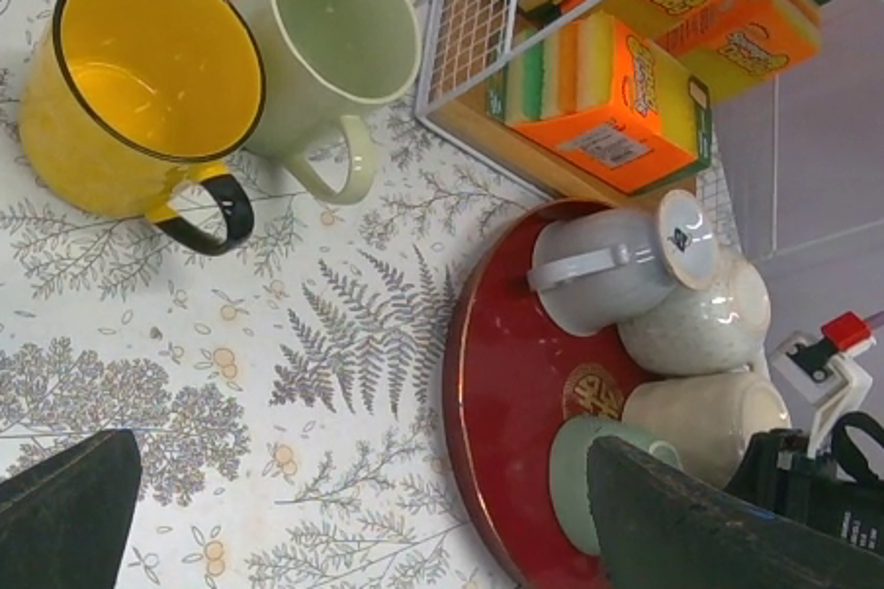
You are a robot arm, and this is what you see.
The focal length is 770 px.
**Question:** For a robot that picked up the yellow mug at (x=145, y=87), which way would it carry it to reach the red plate at (x=521, y=374), left or right in the frame?
**Answer:** right

**Question:** Given that the red plate at (x=521, y=374) won't move, must the cream mug at (x=703, y=331) go left or right to reach it?
**Answer:** left

**Question:** On screen, must the white mug at (x=707, y=417) move down or up to reach the yellow mug at (x=145, y=87)?
**Answer:** up

**Question:** Which way does the yellow mug at (x=145, y=87) have to go in the picture to reach the cream mug at (x=703, y=331)? Up or down?
**Answer:** down

**Question:** In the frame, is the white mug at (x=707, y=417) left or right of the gripper jaws?
**Answer:** right

